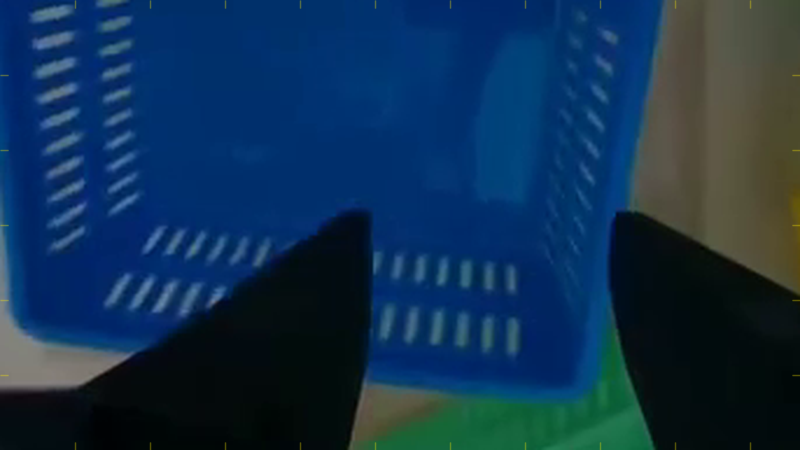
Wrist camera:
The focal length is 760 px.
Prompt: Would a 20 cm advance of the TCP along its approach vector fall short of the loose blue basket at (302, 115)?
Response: no

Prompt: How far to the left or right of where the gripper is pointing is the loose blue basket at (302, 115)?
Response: 5.0 cm left

